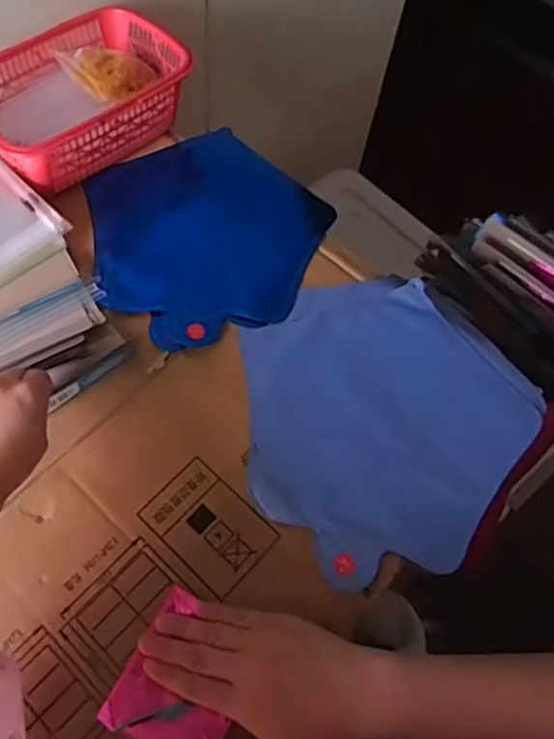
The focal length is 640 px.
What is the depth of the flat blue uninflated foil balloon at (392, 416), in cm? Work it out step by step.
Edge pixels: (361, 281), (361, 592)
Real size ≈ 25.6 cm
Apparent size = 592 − 281 = 311 px
Depth = focal length × real size / apparent size = 640 × 25.6 / 311 = 52.7 cm
